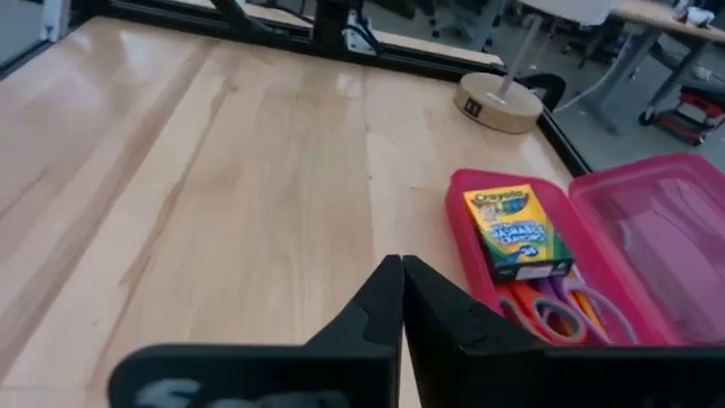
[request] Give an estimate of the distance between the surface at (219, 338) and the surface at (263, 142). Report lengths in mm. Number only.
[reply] 238
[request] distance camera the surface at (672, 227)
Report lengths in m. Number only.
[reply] 0.386
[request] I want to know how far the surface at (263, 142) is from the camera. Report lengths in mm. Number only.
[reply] 427
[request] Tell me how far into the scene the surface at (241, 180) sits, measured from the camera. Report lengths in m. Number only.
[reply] 0.375
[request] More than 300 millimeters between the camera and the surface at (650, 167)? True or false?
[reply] true
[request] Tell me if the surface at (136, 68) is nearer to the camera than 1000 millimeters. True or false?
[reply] true
